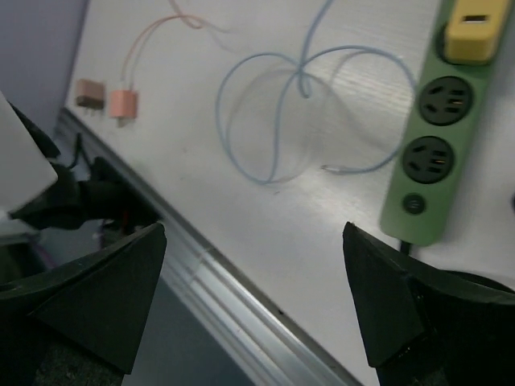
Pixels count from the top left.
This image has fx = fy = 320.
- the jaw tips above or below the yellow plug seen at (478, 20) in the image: Below.
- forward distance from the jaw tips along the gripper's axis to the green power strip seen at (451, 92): 5 in.
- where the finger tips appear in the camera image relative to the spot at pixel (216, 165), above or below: Below.
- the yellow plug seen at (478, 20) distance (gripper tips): 7 in.
